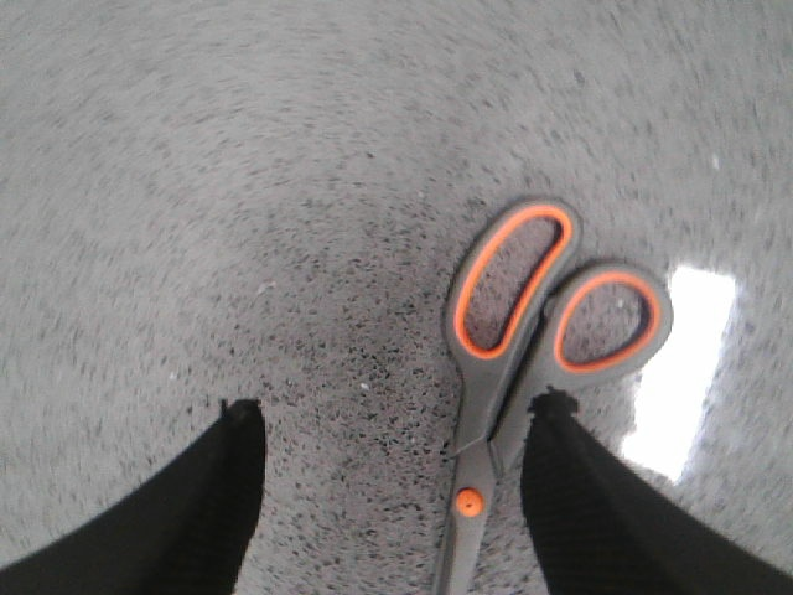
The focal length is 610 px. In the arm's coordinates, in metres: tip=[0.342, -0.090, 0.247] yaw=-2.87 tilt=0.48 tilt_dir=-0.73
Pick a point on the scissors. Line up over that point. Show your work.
Scissors: pixel (511, 372)
Going straight down, the gripper lands at: (473, 375)
Offset right in the picture ~ 0.014 m
Offset up in the picture ~ 0.002 m
Picture right, in the arm's axes = (cos(yaw), sin(yaw)) = (cos(-2.87), sin(-2.87)) = (-0.963, -0.268)
Picture up, in the arm's axes = (-sin(yaw), cos(yaw)) = (0.268, -0.963)
Move = offset right * picture right + offset up * picture up = 0.014 * (-0.963, -0.268) + 0.002 * (0.268, -0.963) = (-0.013, -0.006) m
Goal = tip + move = (0.342, -0.090) + (-0.013, -0.006) = (0.329, -0.096) m
Distance to move = sqrt((-0.013)**2 + (-0.006)**2) = 0.014 m
Lined up before the move (within 0.02 m)? 0.014 < 0.02, so yes
